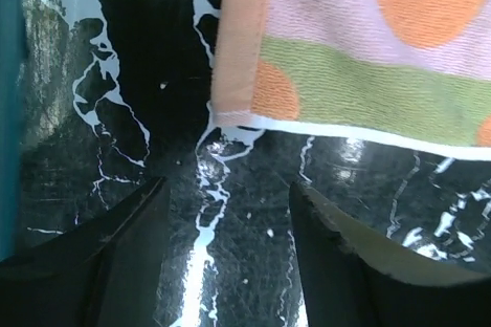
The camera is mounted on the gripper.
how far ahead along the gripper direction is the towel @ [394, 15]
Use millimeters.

54 millimeters.

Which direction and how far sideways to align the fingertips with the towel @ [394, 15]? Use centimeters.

Right by 6.2 centimeters.

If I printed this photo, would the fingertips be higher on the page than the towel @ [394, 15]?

No.

